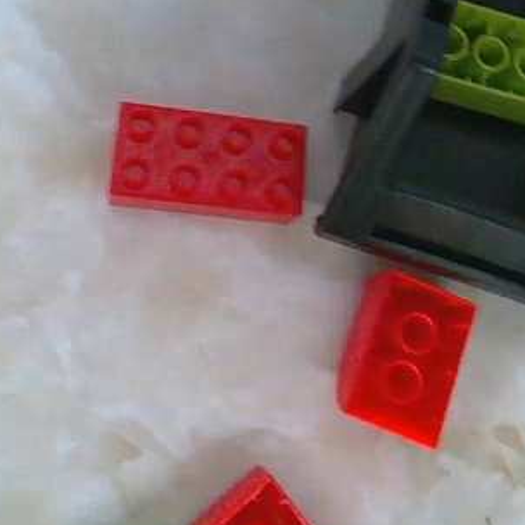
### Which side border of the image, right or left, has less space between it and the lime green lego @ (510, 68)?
Right

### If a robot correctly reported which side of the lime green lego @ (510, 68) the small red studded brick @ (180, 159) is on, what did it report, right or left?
Left

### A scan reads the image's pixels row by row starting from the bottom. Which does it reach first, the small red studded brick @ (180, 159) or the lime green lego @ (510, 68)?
The small red studded brick

